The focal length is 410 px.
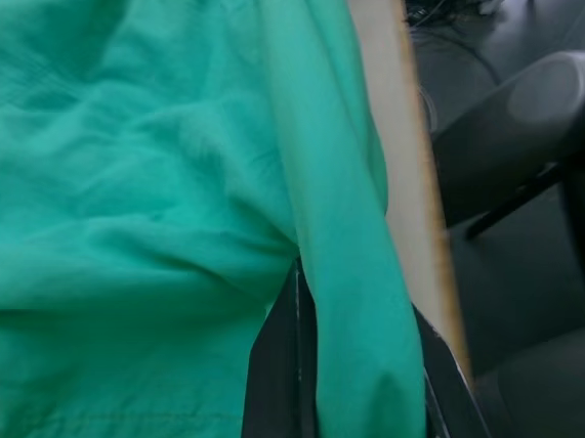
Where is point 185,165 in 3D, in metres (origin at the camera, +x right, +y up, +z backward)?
(-0.031, 0.016, -0.118)

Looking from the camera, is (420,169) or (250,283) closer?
(250,283)

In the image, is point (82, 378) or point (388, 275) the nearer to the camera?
point (388, 275)

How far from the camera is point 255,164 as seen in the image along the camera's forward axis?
104 mm

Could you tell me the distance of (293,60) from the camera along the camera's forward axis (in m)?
0.09

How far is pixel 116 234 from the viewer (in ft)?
0.33

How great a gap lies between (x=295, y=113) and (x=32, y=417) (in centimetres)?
9.6

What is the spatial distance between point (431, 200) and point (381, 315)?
12.1cm

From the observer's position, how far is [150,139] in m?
0.13

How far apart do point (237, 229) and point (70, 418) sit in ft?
0.20

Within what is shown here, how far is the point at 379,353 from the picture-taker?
6.1 centimetres

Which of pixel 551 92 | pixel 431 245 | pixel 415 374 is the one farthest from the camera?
pixel 551 92

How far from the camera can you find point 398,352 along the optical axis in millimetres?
61

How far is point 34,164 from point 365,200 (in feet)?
0.36

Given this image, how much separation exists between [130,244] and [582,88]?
37.7 cm

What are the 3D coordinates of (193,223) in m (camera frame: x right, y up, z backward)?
(-0.026, -0.001, -0.103)

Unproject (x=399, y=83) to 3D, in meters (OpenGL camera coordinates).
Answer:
(0.056, 0.071, -0.214)

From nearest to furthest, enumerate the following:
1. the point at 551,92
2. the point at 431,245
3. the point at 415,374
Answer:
the point at 415,374, the point at 431,245, the point at 551,92

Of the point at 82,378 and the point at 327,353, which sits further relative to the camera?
the point at 82,378

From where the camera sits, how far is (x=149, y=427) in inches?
3.77

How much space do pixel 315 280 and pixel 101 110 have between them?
0.11 meters

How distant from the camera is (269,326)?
68mm

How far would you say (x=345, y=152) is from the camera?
7.4cm
